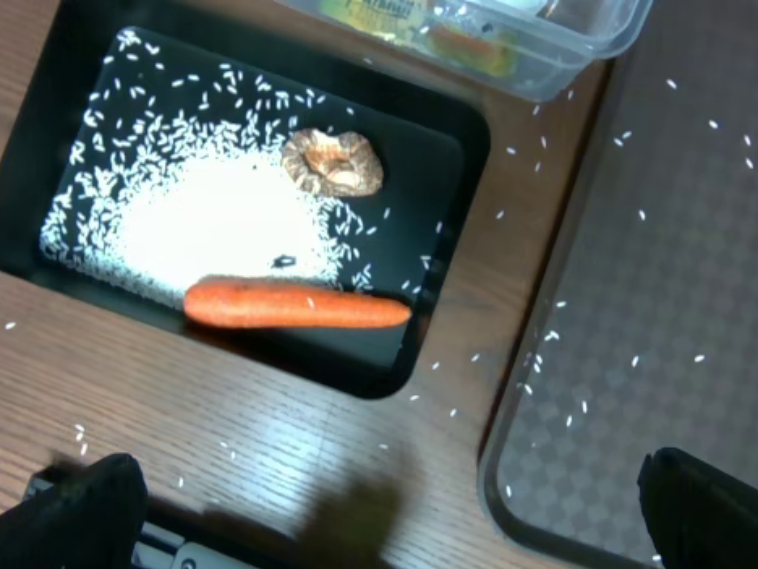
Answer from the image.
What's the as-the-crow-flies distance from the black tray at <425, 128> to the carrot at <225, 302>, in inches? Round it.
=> 7
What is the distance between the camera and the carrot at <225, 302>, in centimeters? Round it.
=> 32
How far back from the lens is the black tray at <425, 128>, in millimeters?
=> 349
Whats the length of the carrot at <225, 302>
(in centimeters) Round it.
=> 14
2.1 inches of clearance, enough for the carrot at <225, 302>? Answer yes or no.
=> yes
